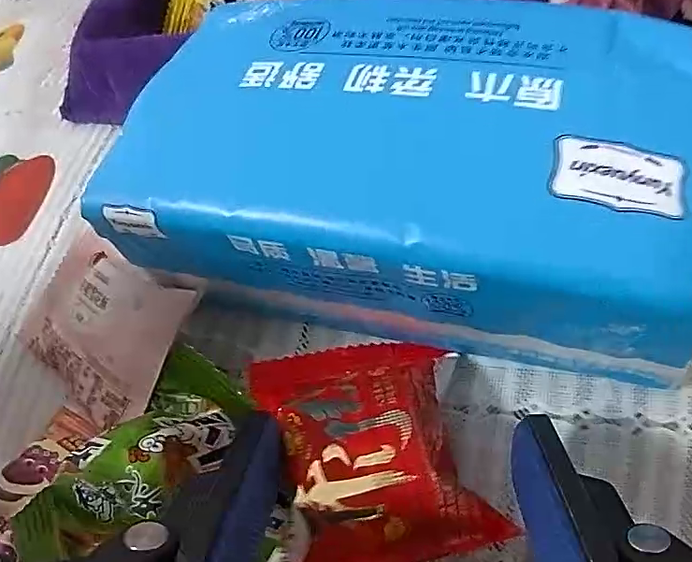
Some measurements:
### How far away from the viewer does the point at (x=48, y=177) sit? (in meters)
0.243 m or so.

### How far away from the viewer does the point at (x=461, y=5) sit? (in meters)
0.135 m or so.

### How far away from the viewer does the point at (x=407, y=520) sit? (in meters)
0.106 m or so.

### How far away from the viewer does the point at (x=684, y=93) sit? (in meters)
0.107 m or so.

